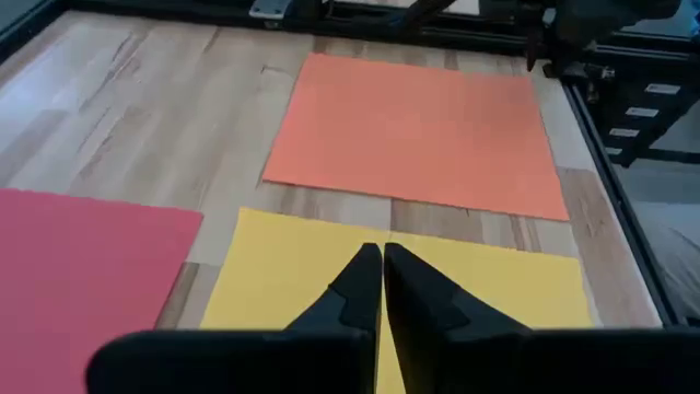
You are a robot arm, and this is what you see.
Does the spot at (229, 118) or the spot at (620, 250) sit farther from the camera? The spot at (229, 118)
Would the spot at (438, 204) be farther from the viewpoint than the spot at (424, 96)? No
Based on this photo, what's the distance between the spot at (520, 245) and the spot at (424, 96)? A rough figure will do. ~9 in
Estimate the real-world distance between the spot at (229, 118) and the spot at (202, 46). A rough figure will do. ~6 in
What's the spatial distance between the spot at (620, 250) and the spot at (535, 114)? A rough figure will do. ~8 in
